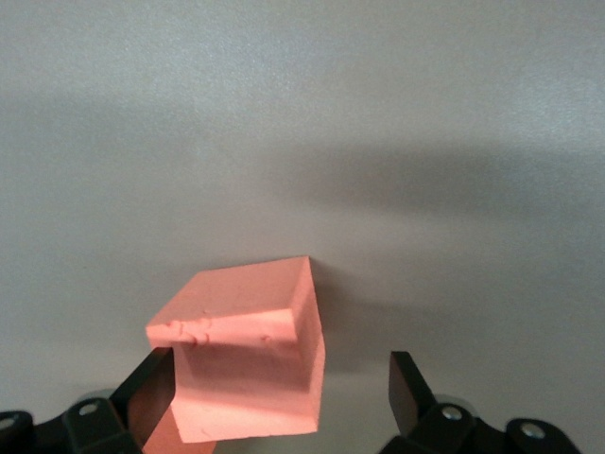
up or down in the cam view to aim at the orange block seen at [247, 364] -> Up
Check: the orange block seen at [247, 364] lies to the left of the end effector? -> Yes
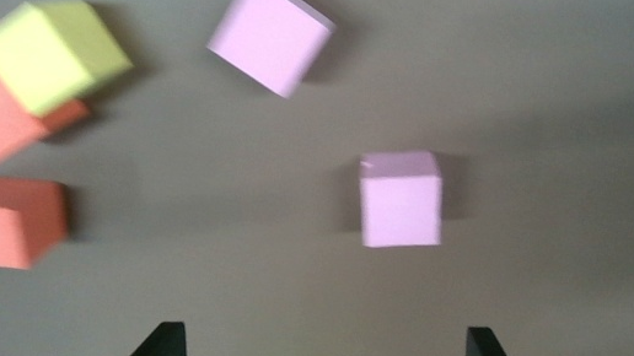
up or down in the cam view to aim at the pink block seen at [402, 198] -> Up
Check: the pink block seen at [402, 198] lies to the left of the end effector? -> No
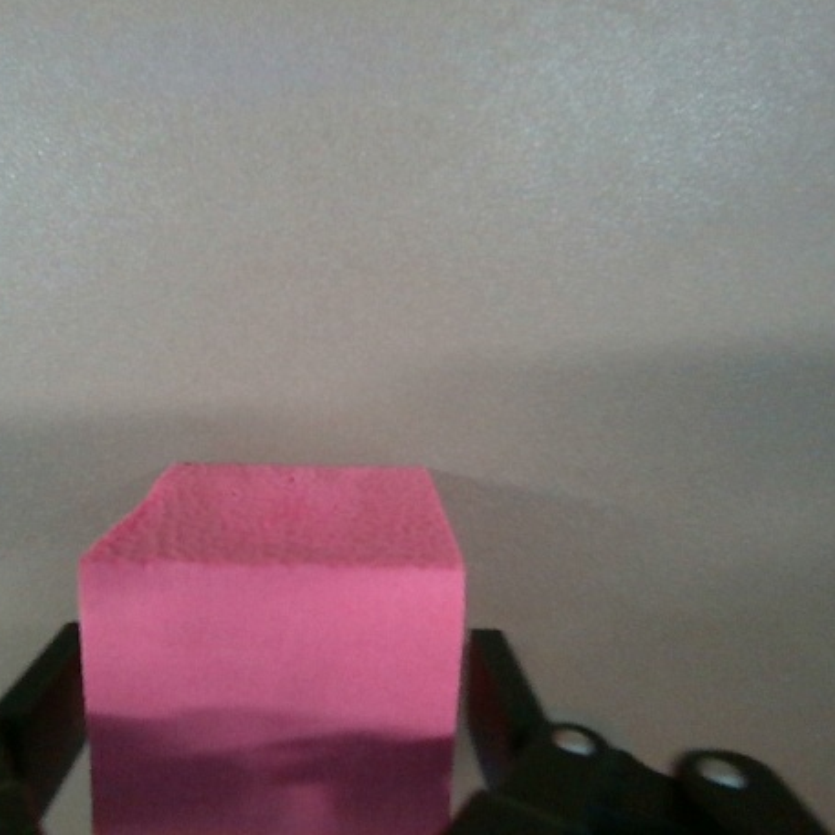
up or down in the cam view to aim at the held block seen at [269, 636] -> Up
